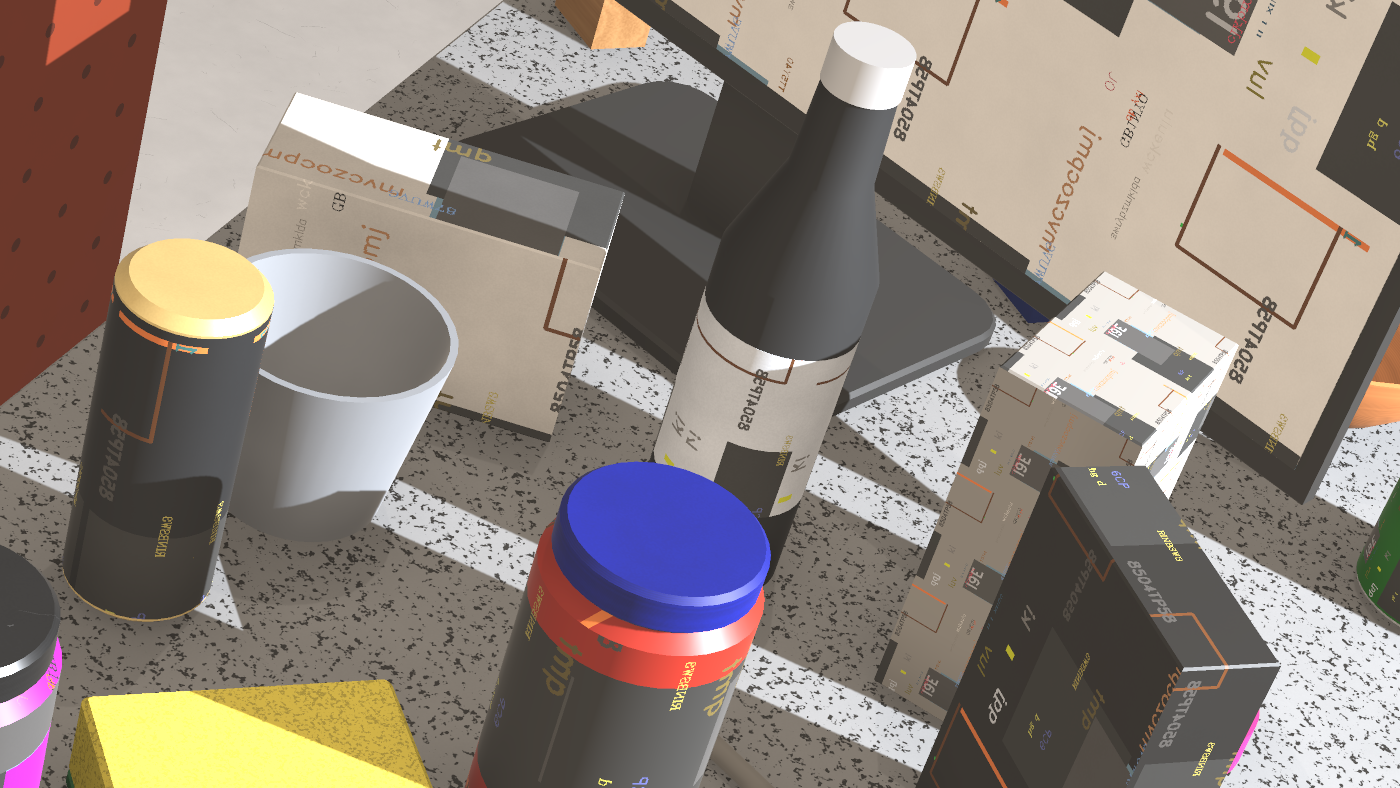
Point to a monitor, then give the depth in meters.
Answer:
(1045, 183), 1.206 meters

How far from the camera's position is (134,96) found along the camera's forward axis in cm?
165.9

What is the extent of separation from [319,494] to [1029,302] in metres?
0.310

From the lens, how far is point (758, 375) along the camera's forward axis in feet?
3.596

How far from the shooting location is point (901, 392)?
4.267 feet

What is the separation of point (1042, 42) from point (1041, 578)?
272 millimetres

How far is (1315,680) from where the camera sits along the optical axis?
121.5 centimetres

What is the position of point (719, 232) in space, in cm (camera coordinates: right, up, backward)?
(0.9, 7.2, -134.5)

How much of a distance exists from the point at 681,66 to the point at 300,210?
357 mm

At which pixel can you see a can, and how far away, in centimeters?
(166,428), 100.6 centimeters

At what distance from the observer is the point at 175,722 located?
3.191ft

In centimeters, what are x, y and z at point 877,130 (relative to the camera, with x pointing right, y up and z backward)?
(6.2, 9.2, -105.5)

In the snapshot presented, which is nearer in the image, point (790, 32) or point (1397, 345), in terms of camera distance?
point (790, 32)

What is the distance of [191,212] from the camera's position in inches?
109.04

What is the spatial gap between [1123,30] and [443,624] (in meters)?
0.344

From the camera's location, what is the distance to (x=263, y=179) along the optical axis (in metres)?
1.155

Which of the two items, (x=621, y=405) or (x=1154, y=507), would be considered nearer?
(x=1154, y=507)

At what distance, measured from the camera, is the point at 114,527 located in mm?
1034

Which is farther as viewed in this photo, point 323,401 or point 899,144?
point 899,144
